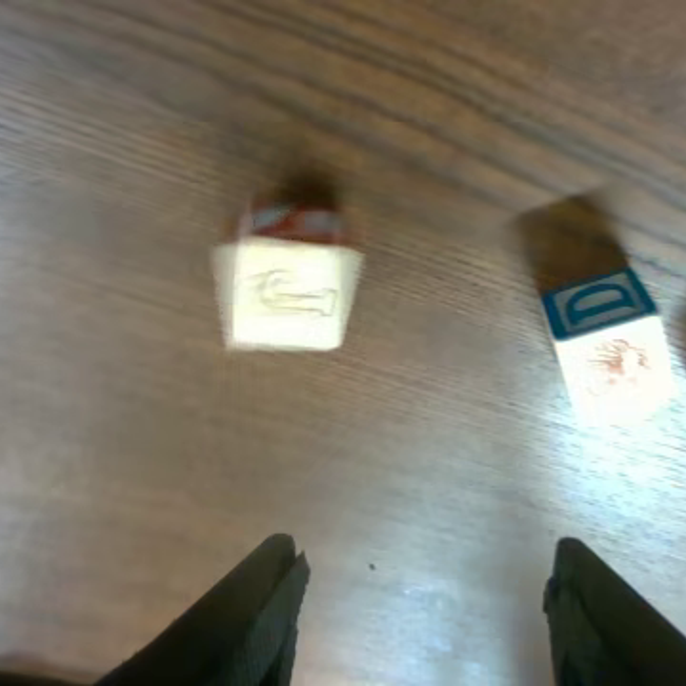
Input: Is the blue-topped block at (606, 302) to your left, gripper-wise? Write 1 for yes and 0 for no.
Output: 0
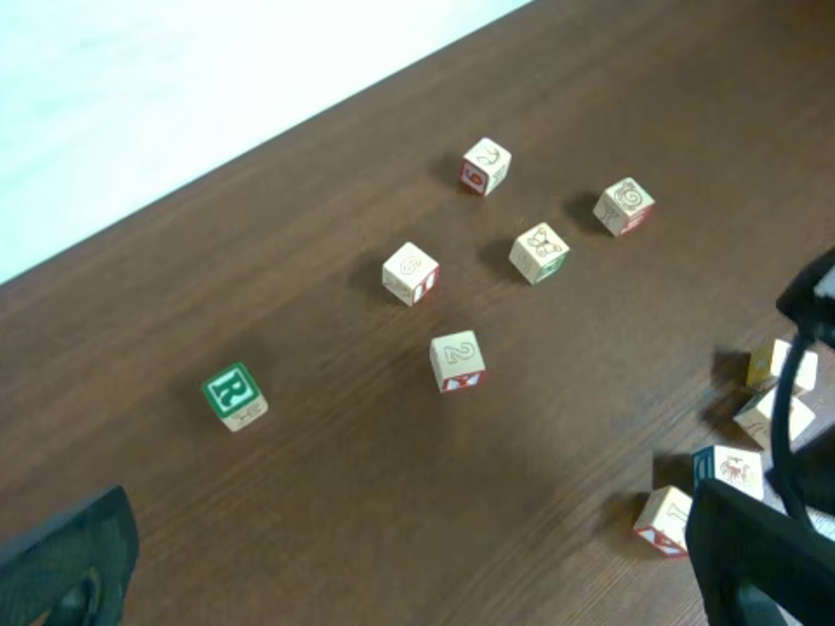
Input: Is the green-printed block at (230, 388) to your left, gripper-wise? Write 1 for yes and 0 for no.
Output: 1
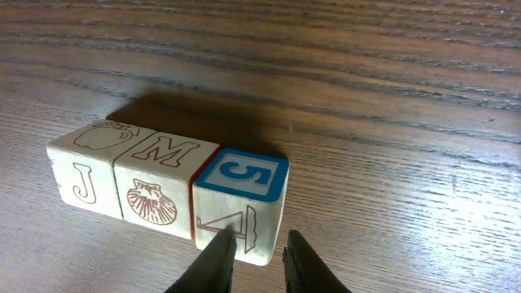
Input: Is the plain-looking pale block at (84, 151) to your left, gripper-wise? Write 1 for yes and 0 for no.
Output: 1
